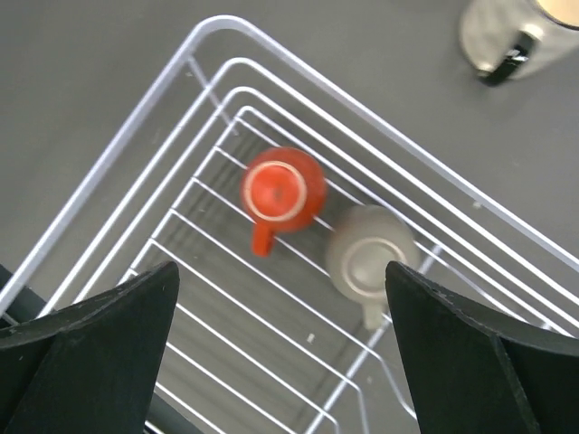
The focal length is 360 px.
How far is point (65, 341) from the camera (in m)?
0.073
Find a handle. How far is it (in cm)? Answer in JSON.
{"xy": [517, 56], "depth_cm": 23.8}
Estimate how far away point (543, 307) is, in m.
0.308
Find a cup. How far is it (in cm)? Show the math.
Location: (368, 239)
Opposite edges: (346, 296), (395, 215)
Apparent size = √((395 − 346)² + (296 − 215)²) = 95 px
Physical size ≈ 6.2 cm
Distance from the camera = focal length × physical size ÷ apparent size = 360 × 6.2 ÷ 95 = 23.5 cm
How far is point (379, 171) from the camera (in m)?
0.307
